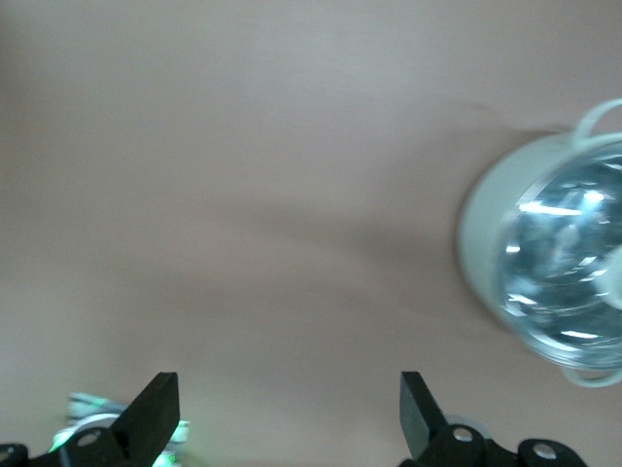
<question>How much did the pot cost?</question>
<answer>Can't tell from the photo.</answer>
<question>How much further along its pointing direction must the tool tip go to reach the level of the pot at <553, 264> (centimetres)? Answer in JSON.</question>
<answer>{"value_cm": 30.0}</answer>
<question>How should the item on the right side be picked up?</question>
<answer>Carefully, by its side handles.</answer>
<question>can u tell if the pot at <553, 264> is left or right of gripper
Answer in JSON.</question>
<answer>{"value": "right"}</answer>
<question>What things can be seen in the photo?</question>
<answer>A pale green pot with a clear lid, two black gripper fingers, and a partly hidden object with bright green patches, over a plain greyish surface.</answer>
